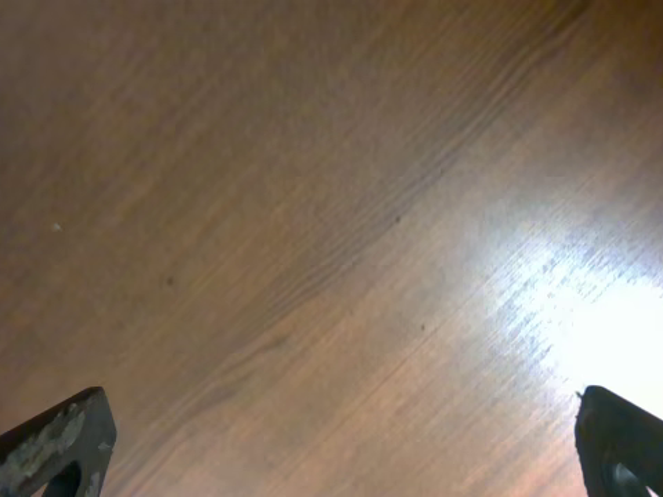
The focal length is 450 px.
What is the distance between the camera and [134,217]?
29.0cm

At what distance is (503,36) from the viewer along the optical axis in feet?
0.938

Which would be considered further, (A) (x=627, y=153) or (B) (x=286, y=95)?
(A) (x=627, y=153)

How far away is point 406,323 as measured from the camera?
0.315 meters

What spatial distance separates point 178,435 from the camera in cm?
31.8

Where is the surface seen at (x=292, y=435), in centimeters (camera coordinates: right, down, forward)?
(-2.8, 13.5, 32.4)

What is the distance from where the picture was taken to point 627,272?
32.1cm

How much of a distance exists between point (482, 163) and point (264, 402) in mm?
224

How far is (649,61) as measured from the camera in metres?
0.295

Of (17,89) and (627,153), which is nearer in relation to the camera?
(17,89)

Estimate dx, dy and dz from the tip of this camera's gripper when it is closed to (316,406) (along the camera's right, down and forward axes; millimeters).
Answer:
(-13, 79, 227)

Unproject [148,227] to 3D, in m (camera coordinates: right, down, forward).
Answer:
(-0.117, -0.014, 0.292)

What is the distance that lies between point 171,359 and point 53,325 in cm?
7.9

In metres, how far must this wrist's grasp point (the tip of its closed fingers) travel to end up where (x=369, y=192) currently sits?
0.216

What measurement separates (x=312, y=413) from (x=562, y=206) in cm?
23.0

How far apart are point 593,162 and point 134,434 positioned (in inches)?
14.63

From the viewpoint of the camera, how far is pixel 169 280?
299 millimetres

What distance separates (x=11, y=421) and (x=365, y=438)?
24.2 cm

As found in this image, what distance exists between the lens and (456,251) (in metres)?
0.309

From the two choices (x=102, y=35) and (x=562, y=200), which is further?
(x=562, y=200)

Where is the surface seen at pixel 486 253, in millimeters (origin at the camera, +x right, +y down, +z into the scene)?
(109, 3, 310)

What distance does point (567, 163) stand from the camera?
0.303m

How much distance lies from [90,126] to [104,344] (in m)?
0.141

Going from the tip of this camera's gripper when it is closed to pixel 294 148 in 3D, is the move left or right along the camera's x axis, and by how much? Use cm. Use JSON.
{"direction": "left", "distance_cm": 2.7}

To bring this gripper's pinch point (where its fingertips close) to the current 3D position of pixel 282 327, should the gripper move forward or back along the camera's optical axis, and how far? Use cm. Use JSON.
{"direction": "forward", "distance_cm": 21.5}
